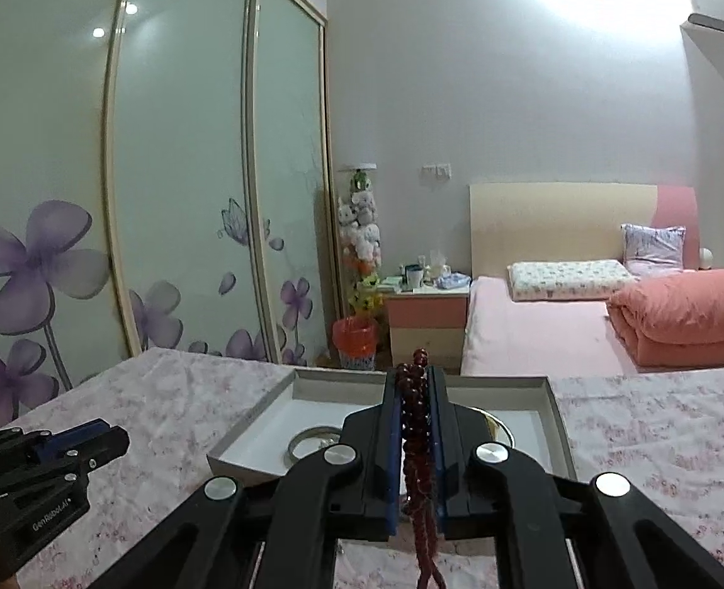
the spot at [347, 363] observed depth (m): 2.2
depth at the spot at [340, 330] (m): 2.2
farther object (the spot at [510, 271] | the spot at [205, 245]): spot at [510, 271]
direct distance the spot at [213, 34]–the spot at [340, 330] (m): 1.6
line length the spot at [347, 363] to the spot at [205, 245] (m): 1.1
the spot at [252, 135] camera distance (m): 1.6
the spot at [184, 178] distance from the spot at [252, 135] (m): 0.5
